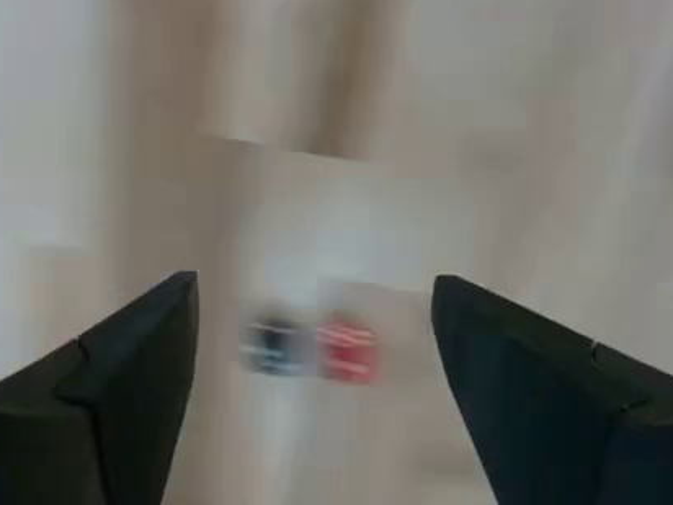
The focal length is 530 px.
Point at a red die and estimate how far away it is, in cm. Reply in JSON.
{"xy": [347, 353], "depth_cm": 18.4}
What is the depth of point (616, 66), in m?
0.153
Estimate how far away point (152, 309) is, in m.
0.088
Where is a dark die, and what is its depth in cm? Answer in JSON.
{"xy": [273, 345], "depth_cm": 18.6}
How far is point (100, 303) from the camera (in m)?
0.186
